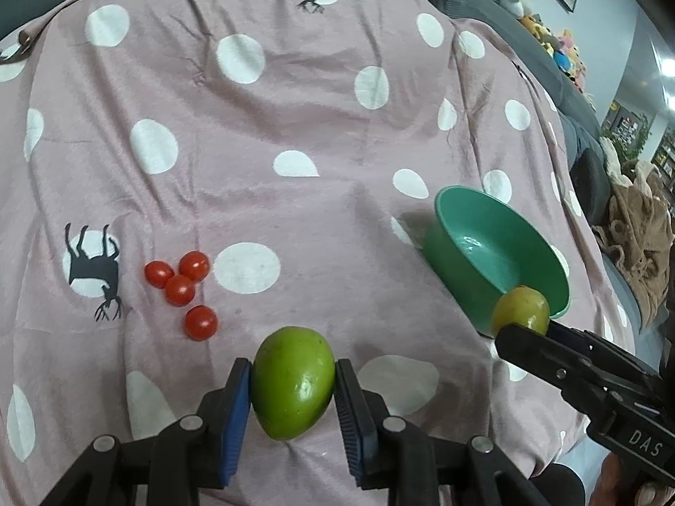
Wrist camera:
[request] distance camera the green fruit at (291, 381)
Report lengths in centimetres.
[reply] About 10.1 cm from the camera.
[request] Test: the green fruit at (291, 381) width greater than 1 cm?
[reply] Yes.
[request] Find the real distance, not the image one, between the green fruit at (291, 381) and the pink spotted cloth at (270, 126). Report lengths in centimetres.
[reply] It's about 36.3 cm.
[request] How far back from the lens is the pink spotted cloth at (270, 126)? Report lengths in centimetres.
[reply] I'd estimate 35.7 cm.
